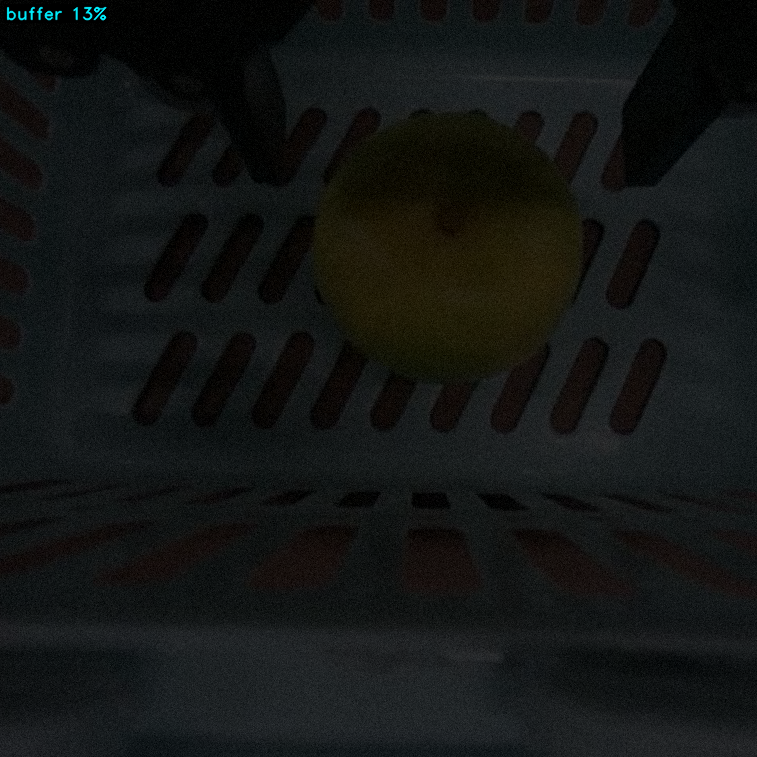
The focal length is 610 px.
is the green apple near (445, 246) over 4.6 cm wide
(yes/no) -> Yes
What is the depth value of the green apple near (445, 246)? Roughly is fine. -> About 17 cm
